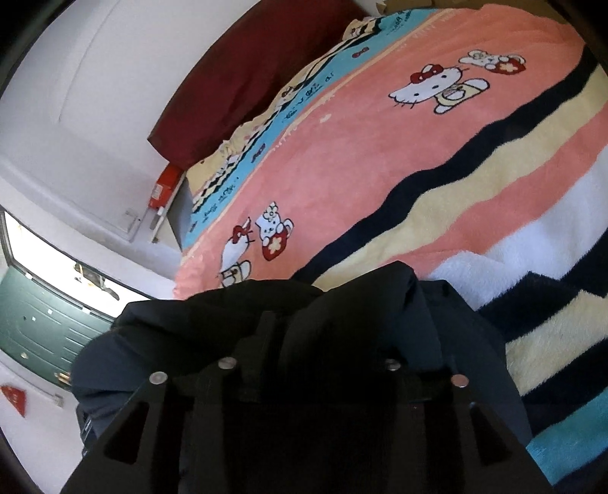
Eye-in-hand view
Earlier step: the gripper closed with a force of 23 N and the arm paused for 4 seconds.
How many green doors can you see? I can see one green door.
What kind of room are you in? A bedroom.
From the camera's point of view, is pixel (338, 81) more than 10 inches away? Yes.
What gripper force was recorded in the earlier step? 23 N.
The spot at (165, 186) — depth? 47.1 inches.
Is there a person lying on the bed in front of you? No, nobody is visible.
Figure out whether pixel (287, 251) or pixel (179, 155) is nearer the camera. Pixel (287, 251).
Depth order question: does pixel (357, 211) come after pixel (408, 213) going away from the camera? Yes.
